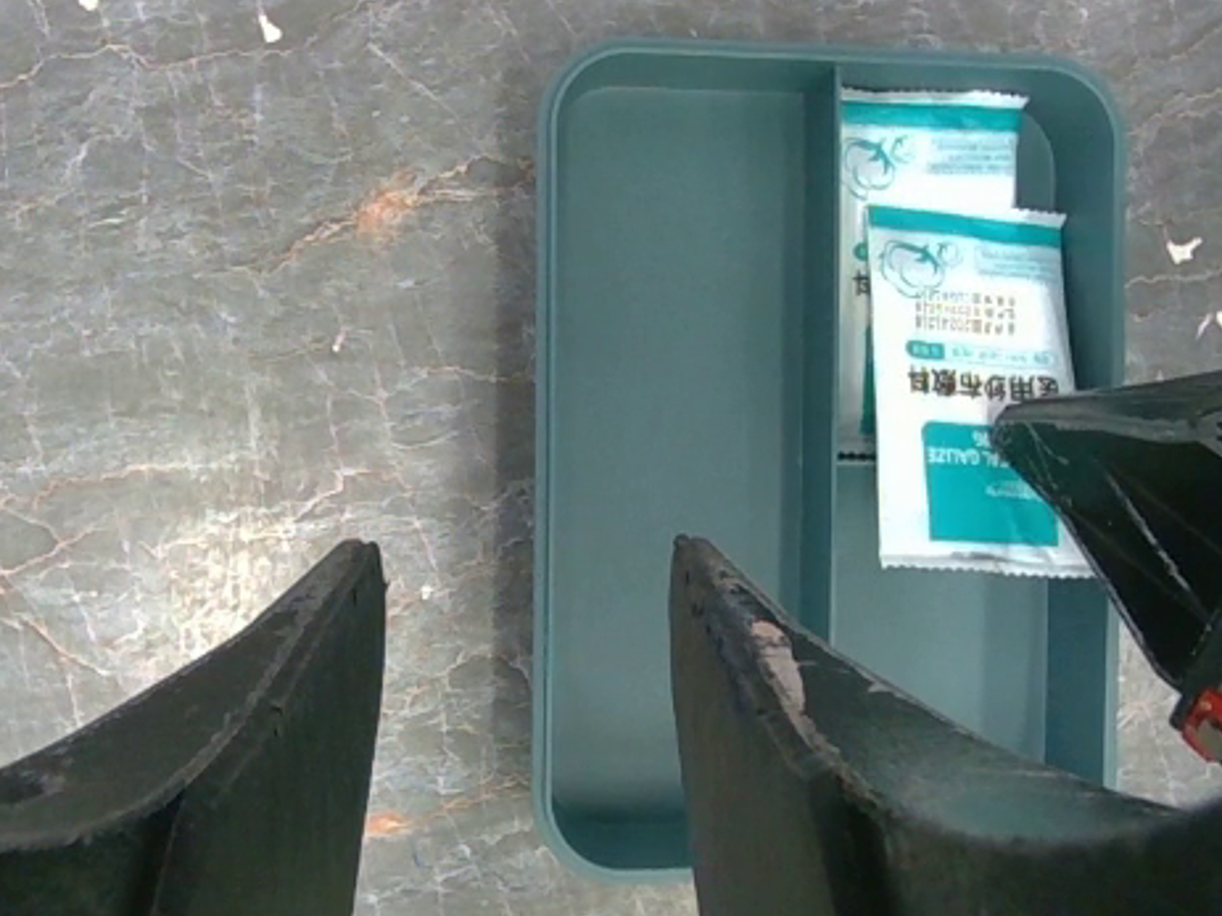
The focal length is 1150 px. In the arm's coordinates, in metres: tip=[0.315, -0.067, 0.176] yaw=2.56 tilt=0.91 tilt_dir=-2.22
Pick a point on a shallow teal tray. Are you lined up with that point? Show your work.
Shallow teal tray: pixel (687, 143)
Where the gripper would land, going straight down: (477, 509)
Gap right in the picture ≈ 0.058 m
Gap up in the picture ≈ 0.101 m
Picture right, in the arm's axes = (cos(yaw), sin(yaw)) = (cos(2.56), sin(2.56)) = (-0.836, 0.549)
Picture up, in the arm's axes = (-sin(yaw), cos(yaw)) = (-0.549, -0.836)
Move = gap right × picture right + gap up × picture up = 0.058 × (-0.836, 0.549) + 0.101 × (-0.549, -0.836) = (-0.104, -0.053) m
Target = tip + move = (0.315, -0.067) + (-0.104, -0.053) = (0.211, -0.120) m
Length of the move = √((-0.104)² + (-0.053)²) = 0.117 m
Lined up (within 0.02 m)? 0.117 ≥ 0.02, so no
